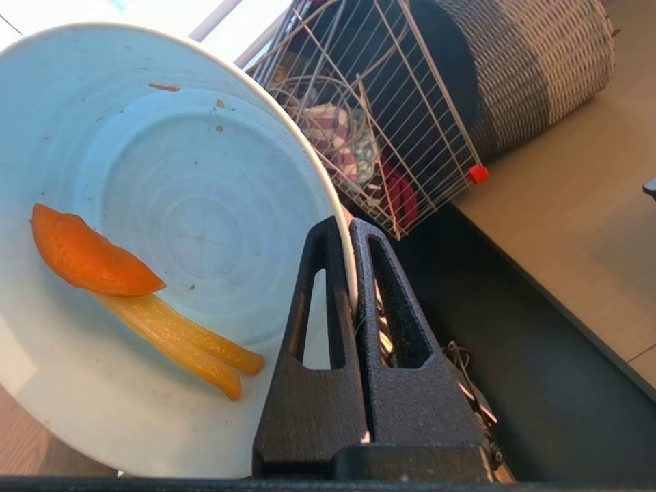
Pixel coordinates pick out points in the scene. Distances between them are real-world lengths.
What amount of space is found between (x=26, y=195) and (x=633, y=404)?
724mm

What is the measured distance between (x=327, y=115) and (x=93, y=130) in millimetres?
717

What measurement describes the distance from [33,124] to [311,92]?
0.761m

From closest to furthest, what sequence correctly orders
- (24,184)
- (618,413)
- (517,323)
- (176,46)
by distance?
(176,46), (24,184), (618,413), (517,323)

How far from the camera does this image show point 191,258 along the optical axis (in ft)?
0.587

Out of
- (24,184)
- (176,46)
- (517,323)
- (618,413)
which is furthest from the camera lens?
(517,323)

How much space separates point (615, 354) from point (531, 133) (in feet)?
1.551

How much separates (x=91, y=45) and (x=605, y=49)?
0.951 meters

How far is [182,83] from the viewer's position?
133mm

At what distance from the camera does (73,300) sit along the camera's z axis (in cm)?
16.3

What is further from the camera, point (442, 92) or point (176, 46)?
point (442, 92)

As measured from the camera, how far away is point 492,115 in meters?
0.830

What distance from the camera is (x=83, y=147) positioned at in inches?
5.82

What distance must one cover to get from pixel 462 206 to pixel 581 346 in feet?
1.244

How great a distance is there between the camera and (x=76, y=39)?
106mm

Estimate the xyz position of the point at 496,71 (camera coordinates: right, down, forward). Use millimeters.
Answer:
(298, -310, 794)

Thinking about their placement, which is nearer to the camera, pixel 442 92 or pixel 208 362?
pixel 208 362

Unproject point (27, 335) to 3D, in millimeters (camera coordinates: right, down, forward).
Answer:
(-103, 30, 145)

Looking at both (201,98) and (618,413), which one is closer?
(201,98)

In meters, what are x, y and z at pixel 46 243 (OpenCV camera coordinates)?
(-0.098, -0.001, 0.149)

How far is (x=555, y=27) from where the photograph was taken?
0.777m

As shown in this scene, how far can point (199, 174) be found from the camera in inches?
6.45

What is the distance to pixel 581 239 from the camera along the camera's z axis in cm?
73.9
